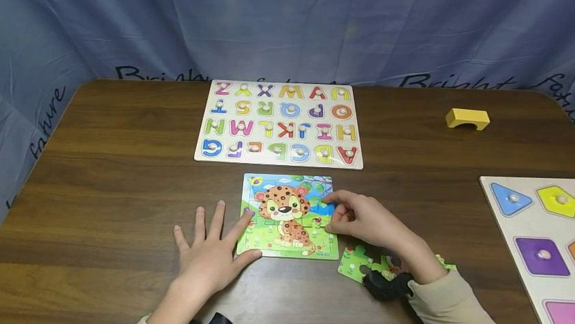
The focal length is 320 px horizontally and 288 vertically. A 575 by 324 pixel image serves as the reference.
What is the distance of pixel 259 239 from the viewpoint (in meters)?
0.50

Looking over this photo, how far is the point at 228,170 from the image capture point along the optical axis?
21.87 inches

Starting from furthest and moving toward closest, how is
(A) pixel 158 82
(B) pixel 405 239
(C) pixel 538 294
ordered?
(A) pixel 158 82, (C) pixel 538 294, (B) pixel 405 239

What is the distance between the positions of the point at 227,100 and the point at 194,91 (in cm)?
7.7

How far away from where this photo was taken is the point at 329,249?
497mm

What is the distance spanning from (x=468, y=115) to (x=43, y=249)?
2.511 ft

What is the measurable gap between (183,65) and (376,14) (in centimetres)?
38.5

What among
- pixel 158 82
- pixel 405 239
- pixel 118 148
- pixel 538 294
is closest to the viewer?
pixel 405 239

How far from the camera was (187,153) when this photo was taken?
0.57 m

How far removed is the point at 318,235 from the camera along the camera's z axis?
0.51 metres

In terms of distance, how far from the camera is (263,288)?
46.0cm

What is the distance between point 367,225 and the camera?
44.3cm

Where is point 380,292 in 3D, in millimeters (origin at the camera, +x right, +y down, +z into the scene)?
(117, 185, 445)

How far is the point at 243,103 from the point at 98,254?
1.252 feet

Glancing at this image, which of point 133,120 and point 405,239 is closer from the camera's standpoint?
point 405,239

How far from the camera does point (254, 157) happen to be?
0.57 meters

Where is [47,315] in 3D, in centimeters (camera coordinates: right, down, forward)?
(-32.1, 22.7, 41.6)

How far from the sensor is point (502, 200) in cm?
55.9

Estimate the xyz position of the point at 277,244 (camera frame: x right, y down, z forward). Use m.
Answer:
(-0.016, 0.135, 0.494)

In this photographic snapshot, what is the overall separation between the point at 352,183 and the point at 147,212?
0.34 m

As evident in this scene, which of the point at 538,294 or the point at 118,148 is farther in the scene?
the point at 118,148

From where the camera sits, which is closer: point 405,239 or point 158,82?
point 405,239

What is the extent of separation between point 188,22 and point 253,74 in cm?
18.8
